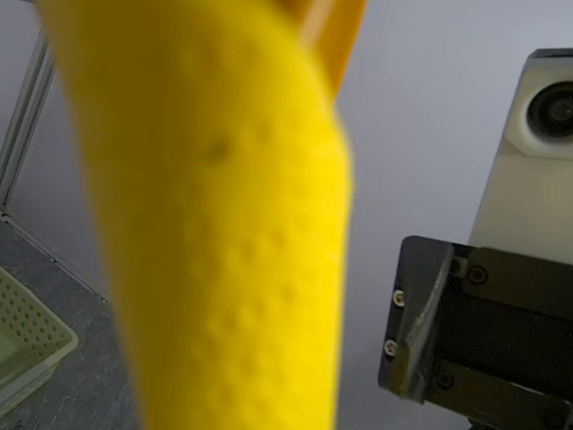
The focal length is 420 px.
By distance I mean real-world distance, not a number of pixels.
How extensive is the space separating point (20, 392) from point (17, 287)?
0.447 ft

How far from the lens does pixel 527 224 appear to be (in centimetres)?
18.2

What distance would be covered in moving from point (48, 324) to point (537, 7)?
781mm

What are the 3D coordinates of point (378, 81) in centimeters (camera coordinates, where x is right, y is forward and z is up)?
(13.6, 65.2, 18.8)

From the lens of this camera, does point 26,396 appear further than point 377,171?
No

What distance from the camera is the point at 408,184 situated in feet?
2.22

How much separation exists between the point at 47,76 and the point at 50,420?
0.54m

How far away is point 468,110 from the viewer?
64.0 centimetres

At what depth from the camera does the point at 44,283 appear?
70.2 cm

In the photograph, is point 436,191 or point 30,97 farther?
point 30,97

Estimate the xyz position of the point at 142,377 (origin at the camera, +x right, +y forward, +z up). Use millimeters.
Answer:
(-22, 63, -24)

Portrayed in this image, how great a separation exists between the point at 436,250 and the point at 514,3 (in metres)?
0.56

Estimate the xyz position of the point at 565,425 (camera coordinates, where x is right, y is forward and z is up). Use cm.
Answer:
(9.9, 15.8, -7.0)

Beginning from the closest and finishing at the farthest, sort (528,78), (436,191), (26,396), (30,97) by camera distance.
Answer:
(528,78) → (26,396) → (436,191) → (30,97)

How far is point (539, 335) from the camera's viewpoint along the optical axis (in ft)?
0.55

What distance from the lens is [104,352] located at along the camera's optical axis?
66.4 cm

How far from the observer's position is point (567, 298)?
163mm

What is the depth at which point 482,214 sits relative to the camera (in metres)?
0.19

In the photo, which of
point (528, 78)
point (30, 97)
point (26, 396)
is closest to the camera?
point (528, 78)

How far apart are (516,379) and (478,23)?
1.868 ft

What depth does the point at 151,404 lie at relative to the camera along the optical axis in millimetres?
62

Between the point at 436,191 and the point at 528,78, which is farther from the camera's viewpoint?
the point at 436,191

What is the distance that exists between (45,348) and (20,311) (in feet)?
0.20
